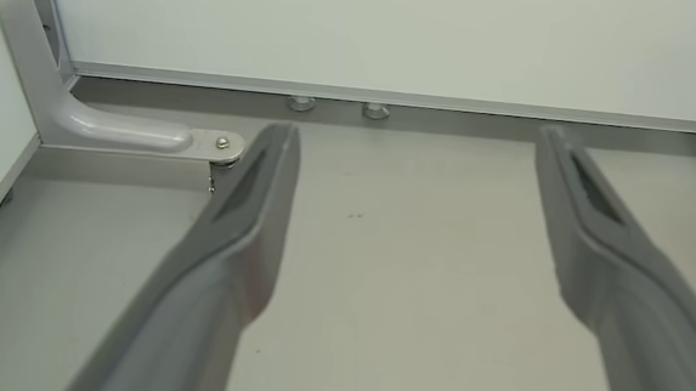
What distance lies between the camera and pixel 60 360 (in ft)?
1.740

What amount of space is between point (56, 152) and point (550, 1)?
560 millimetres

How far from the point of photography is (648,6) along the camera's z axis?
629mm

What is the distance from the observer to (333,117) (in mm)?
779

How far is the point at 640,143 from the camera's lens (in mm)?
795

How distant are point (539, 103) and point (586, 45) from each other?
95mm

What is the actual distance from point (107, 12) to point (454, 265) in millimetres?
463

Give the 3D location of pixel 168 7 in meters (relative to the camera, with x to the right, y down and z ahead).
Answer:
(-0.195, -0.204, 0.643)

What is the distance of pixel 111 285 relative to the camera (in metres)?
0.579

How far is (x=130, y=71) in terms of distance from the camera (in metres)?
0.706

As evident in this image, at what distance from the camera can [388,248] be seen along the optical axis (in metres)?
0.642

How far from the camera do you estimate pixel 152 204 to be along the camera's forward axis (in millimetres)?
647

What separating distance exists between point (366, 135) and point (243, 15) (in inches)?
8.55

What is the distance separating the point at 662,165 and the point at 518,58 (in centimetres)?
26.8

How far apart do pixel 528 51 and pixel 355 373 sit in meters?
0.405

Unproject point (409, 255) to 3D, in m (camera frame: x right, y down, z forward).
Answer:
(0.067, 0.062, 0.637)

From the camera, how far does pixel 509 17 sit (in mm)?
646

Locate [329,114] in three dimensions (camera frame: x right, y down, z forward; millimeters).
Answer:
(-22, -107, 782)
